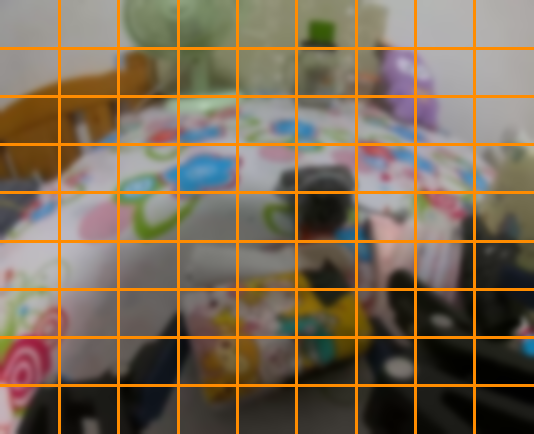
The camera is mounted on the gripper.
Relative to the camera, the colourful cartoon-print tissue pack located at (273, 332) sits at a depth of 0.093 metres.
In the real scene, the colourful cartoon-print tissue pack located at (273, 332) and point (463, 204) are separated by 0.273 metres, point to point.
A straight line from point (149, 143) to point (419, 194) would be 0.352 metres long.
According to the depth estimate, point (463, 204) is 0.241 metres from the camera.
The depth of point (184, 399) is 0.096 metres.
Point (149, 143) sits 0.343 metres from the camera.
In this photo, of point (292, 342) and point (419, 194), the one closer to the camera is point (292, 342).
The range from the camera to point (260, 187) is 0.241 metres.
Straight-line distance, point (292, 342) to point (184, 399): 0.061 metres.
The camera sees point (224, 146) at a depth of 0.323 metres.
